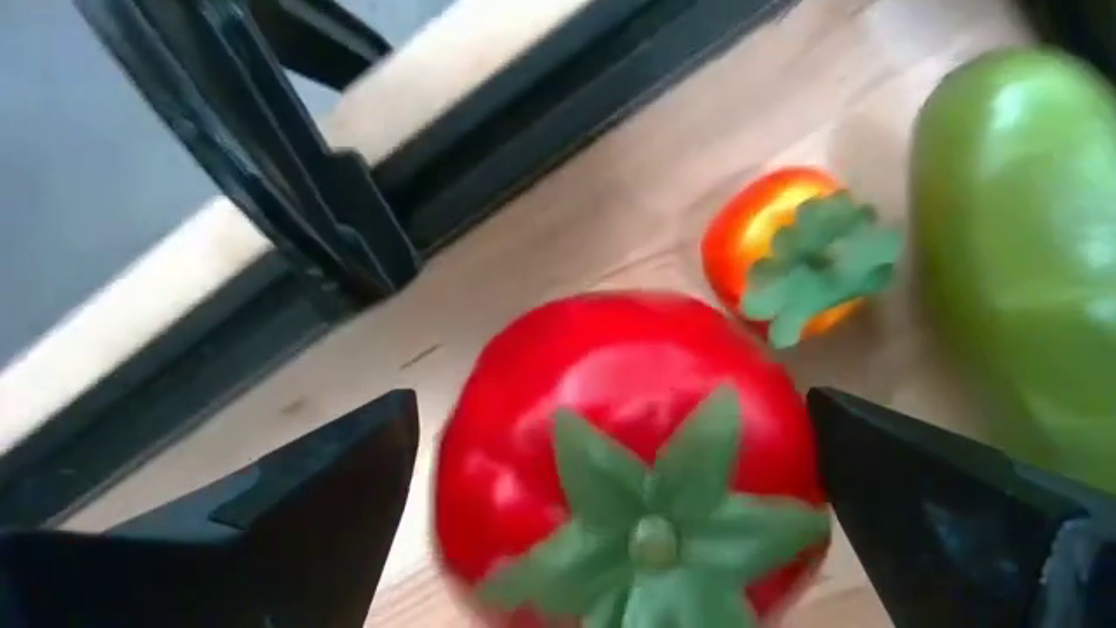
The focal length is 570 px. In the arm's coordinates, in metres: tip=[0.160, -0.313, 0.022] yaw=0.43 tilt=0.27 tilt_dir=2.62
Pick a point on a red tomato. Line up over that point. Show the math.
Red tomato: at (630, 456)
Going straight down, the gripper lands at: (621, 413)
Offset right in the image ≈ 0.004 m
Offset up in the image ≈ 0.001 m
Image right, in the arm's axes = (cos(yaw), sin(yaw)) = (cos(0.43), sin(0.43)) = (0.909, 0.417)
Image up, in the arm's axes = (-sin(yaw), cos(yaw)) = (-0.417, 0.909)
Move = offset right * image right + offset up * image up = 0.004 * (0.909, 0.417) + 0.001 * (-0.417, 0.909) = (0.003, 0.003) m
New position = tip + move = (0.160, -0.313) + (0.003, 0.003) = (0.163, -0.310) m
Length of the move = sqrt(0.003^2 + 0.003^2) = 0.004 m
Already lined up (within 0.02 m)? 0.004 < 0.02, so yes
